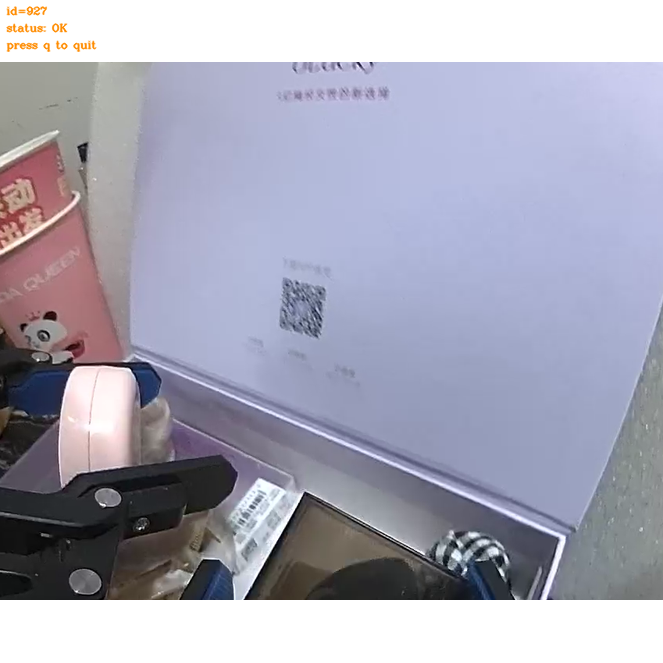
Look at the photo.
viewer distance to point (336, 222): 15.8 cm
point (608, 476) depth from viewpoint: 12.6 cm
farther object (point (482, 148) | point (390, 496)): point (390, 496)
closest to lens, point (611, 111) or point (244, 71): point (611, 111)
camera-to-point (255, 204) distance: 17.6 cm
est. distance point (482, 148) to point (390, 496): 12.7 cm
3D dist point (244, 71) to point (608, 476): 19.4 cm
